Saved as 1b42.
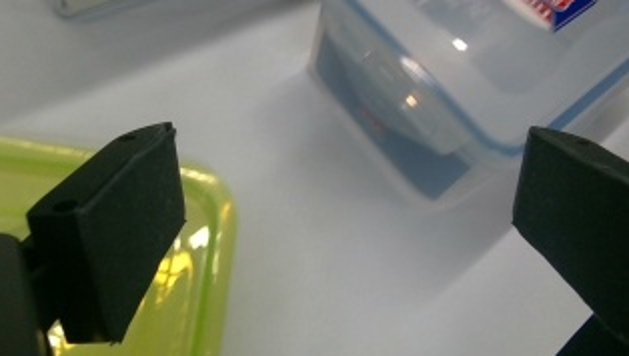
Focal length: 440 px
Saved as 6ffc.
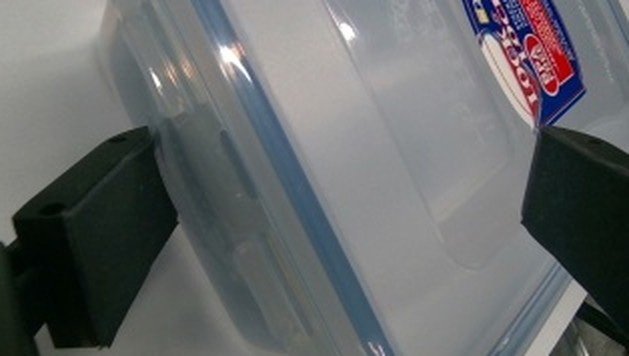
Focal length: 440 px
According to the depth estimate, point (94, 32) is 12.4 cm from the camera.
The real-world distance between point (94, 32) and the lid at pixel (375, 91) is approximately 8.9 cm.
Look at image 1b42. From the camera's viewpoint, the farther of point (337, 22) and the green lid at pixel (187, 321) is point (337, 22).
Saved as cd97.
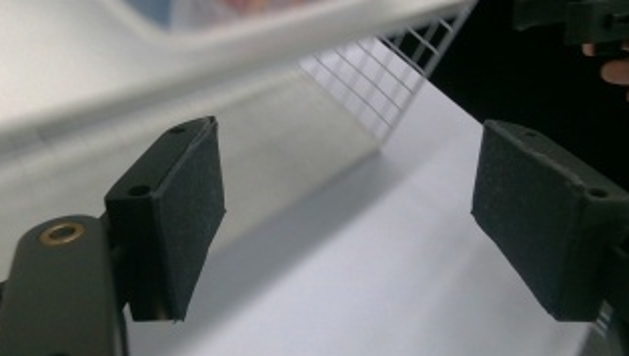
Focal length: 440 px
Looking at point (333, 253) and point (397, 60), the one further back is point (397, 60).
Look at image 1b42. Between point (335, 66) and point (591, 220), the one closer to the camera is point (591, 220).
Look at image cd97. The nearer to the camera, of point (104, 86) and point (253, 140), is point (104, 86).
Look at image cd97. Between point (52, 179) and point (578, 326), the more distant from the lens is point (578, 326).
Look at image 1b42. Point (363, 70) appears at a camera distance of 18.6 cm.
